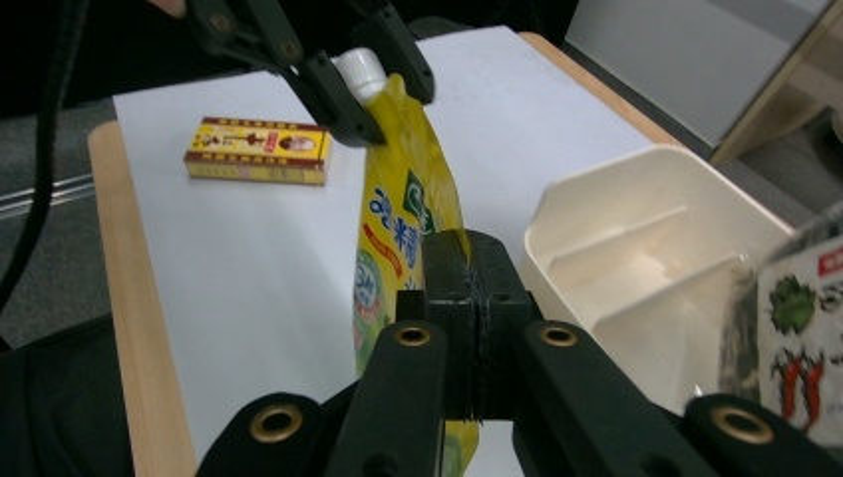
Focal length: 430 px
Q: Next: overall length of the box at pixel (243, 150).
(1) 0.9 inches
(2) 1.6 inches
(3) 2.7 inches
(4) 4.7 inches
A: 4
Q: Find the real distance, not the image one, between the box at pixel (243, 150) and the yellow pouch at pixel (410, 201).
(1) 10.7 inches
(2) 6.3 inches
A: 1
Q: which one is more distant the white cap at pixel (358, 64) or the box at pixel (243, 150)
(1) the white cap
(2) the box
A: 2
